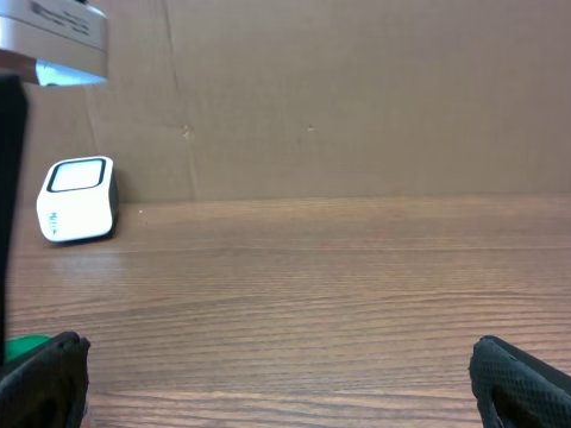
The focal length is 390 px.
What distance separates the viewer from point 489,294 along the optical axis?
39.8 centimetres

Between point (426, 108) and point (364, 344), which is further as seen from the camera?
point (426, 108)

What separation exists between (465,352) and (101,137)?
1.902ft

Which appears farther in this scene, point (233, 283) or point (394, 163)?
point (394, 163)

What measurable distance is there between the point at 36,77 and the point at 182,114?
476 mm

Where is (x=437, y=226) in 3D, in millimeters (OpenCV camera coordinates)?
(210, 17, 534)

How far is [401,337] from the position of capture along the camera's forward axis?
34.9 centimetres

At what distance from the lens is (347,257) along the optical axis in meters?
0.472

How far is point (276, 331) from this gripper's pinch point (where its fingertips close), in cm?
27.9

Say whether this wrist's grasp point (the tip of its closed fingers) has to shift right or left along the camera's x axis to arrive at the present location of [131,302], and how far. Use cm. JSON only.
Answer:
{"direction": "left", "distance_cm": 16.4}

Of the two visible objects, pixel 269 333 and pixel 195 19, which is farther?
pixel 195 19

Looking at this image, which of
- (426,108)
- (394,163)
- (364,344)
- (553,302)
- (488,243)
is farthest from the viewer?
(394,163)

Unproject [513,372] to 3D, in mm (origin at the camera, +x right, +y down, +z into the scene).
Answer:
(47, 33, 79)

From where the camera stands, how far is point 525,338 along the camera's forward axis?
342 millimetres

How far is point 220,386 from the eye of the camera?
308 mm

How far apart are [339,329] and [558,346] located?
188 millimetres

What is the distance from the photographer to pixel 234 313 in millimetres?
388

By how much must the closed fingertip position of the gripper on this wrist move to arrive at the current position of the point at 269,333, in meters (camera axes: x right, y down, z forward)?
(-0.015, 0.077, 0.265)

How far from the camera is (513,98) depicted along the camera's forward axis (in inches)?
22.27

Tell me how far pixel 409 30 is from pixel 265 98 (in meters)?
0.222

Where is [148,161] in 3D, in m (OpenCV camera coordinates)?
(-0.222, -0.086, 0.625)

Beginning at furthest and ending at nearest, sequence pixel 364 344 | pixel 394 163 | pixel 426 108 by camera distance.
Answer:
1. pixel 394 163
2. pixel 426 108
3. pixel 364 344

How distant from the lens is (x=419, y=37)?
53.3 cm

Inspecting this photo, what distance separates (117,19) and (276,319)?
46.5cm

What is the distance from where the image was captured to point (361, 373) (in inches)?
12.34

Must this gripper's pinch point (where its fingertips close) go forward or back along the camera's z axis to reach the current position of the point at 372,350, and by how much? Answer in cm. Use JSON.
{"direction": "forward", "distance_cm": 24.2}

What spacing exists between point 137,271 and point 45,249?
0.160m
